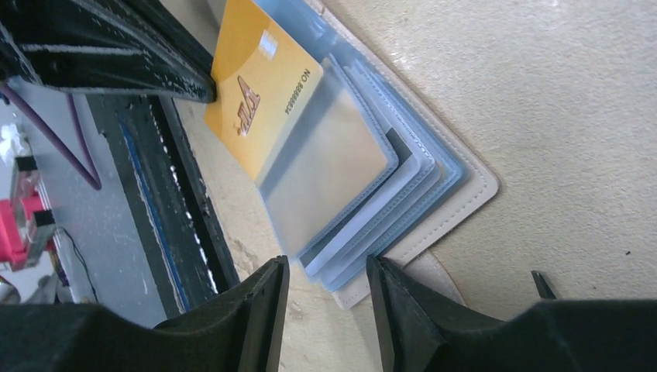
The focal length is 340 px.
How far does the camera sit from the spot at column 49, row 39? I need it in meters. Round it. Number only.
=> 0.15
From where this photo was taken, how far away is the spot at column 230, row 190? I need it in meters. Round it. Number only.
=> 0.23
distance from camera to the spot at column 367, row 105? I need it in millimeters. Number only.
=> 127
